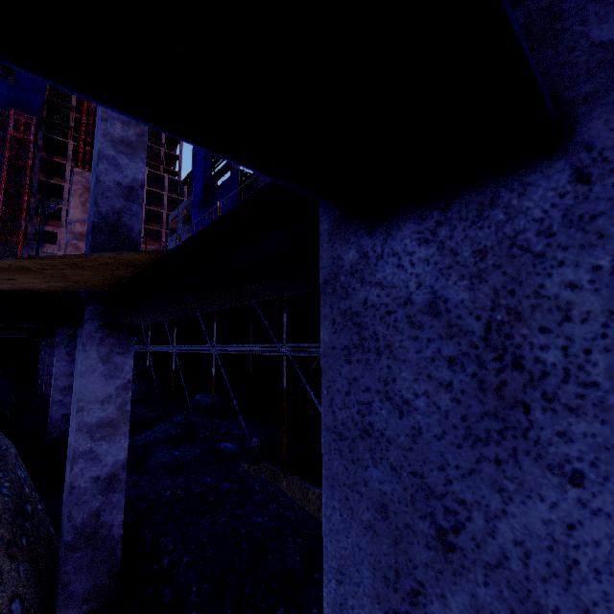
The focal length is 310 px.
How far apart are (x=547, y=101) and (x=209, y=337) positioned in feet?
50.8

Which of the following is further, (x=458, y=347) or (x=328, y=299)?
(x=328, y=299)

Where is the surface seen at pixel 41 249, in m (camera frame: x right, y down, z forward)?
(-43.12, -9.28, 49.91)

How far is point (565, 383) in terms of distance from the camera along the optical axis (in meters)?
0.38

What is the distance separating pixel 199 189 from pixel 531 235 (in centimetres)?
2725

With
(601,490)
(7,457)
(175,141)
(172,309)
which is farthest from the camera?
(175,141)

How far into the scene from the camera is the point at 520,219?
1.41 ft

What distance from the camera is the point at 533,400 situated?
1.32ft

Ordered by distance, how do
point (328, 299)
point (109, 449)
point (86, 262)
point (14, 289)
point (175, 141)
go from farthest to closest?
point (175, 141) > point (109, 449) > point (14, 289) > point (86, 262) > point (328, 299)

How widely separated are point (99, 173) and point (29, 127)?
213 feet

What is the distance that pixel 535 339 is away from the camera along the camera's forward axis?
41 centimetres

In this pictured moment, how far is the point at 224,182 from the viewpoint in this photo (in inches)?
883

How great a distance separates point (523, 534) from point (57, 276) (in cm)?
360

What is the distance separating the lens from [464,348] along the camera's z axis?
0.47 meters

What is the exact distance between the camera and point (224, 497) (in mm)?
5746

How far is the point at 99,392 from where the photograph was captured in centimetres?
403

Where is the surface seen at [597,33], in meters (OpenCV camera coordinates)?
(0.36, -0.34, 0.38)

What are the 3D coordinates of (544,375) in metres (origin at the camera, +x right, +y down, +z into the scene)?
(0.31, 0.09, 0.40)

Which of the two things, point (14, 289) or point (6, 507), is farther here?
point (6, 507)

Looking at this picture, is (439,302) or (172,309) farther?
(172,309)

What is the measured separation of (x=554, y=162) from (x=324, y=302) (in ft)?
1.49

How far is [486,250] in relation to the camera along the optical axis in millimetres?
459

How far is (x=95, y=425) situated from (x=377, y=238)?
15.5ft
